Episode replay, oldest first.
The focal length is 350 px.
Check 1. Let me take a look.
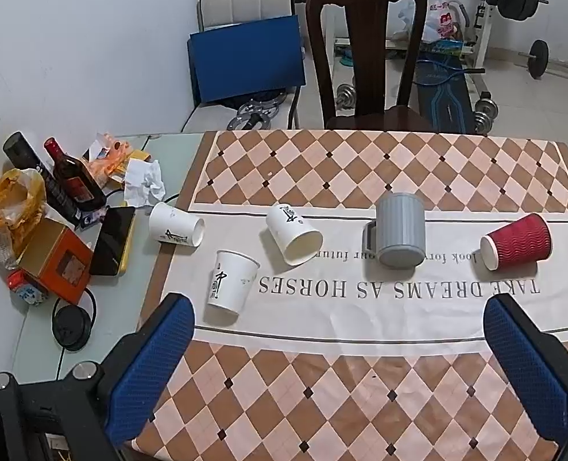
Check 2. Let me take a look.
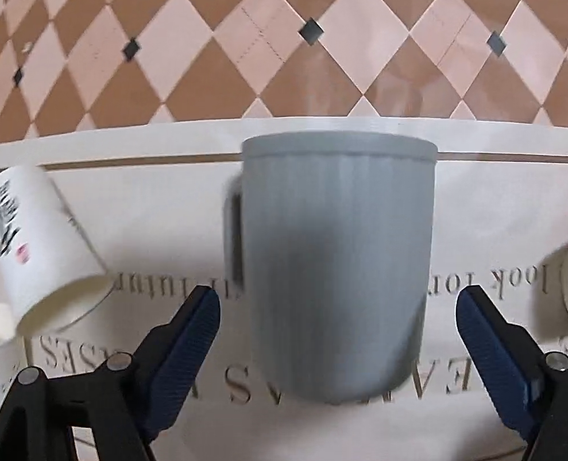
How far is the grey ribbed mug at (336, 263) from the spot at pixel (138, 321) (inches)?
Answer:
around 6 inches
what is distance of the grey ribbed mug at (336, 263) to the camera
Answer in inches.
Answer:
around 4 inches
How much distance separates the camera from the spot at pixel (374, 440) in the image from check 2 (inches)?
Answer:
around 8 inches
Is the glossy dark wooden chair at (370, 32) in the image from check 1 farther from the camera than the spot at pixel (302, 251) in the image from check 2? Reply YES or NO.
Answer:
YES
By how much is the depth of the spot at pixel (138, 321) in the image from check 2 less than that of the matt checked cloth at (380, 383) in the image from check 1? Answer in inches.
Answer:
10 inches
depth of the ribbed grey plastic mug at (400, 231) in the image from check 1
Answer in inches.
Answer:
around 20 inches
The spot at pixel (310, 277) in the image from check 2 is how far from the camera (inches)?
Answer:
around 4 inches
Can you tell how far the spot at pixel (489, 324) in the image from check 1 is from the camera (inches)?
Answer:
around 4 inches
